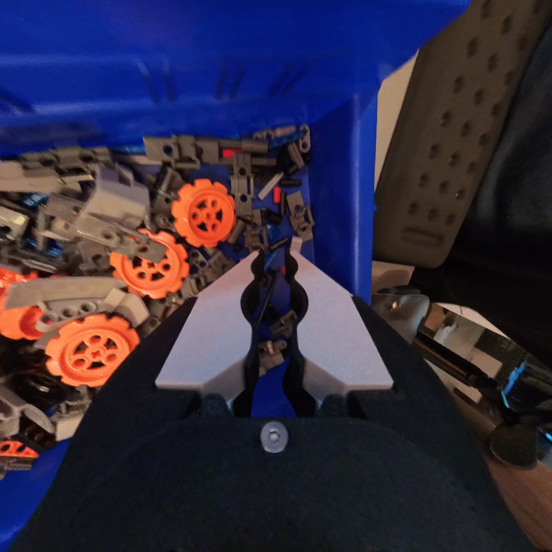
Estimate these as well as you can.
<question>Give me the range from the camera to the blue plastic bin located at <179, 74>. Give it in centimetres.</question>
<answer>Approximately 7.4 centimeters.</answer>
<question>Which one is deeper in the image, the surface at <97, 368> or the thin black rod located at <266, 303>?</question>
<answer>The thin black rod located at <266, 303>.</answer>
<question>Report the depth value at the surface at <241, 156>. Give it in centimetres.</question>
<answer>Approximately 14.3 centimeters.</answer>
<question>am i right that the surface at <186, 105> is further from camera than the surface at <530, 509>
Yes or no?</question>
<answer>No.</answer>
